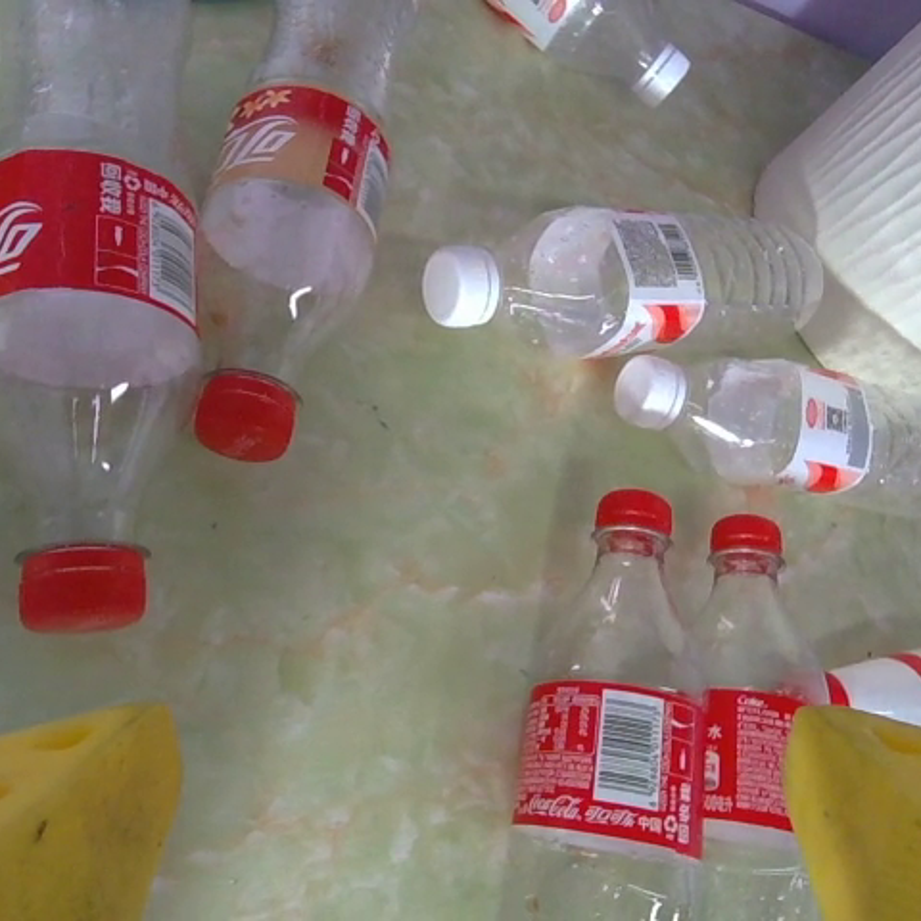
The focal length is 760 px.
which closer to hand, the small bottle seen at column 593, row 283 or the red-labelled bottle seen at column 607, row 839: the red-labelled bottle
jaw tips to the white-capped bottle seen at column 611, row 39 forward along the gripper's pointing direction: 0.418 metres
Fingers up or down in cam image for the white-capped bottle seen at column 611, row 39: up
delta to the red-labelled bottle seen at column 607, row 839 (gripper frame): right: 0.037 metres, down: 0.133 metres and forward: 0.071 metres
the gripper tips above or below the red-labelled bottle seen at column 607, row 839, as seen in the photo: above
